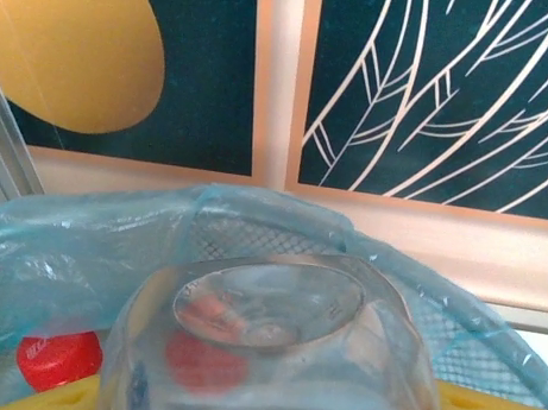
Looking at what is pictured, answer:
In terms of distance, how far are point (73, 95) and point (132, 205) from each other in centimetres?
27.3

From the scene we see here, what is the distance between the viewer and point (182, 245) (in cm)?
16.5

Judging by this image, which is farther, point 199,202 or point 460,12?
point 460,12

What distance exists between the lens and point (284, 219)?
163 mm

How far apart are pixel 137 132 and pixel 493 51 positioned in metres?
0.281

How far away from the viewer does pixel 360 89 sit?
0.348 meters

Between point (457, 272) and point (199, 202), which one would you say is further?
point (457, 272)

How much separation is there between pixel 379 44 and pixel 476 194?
163mm

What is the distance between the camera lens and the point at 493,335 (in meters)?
0.138

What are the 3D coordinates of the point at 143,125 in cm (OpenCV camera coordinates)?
(-11.2, -6.8, 40.2)

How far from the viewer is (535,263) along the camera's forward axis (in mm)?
452

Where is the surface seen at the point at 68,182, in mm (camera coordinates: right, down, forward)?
(-208, -23, 470)

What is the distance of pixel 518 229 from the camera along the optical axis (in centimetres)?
42.5

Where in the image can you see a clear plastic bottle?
[269, 345]

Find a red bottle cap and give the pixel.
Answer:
[60, 360]

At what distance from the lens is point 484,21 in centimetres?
30.0

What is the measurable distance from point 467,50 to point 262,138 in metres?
0.164

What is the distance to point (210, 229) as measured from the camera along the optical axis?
0.539ft

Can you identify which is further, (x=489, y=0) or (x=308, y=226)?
(x=489, y=0)
